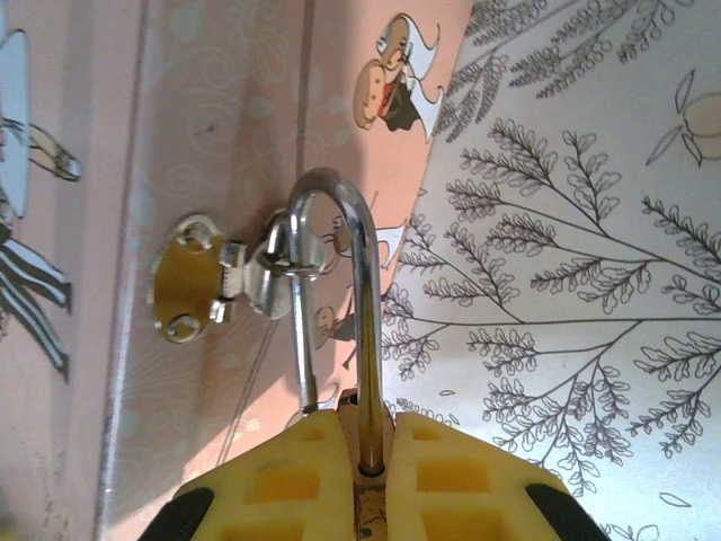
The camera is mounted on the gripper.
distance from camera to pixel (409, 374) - 5 inches
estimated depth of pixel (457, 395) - 5 inches
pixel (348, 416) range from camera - 3 inches
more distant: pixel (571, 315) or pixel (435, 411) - Pixel (435, 411)
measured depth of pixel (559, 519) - 2 inches
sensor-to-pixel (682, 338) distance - 4 inches
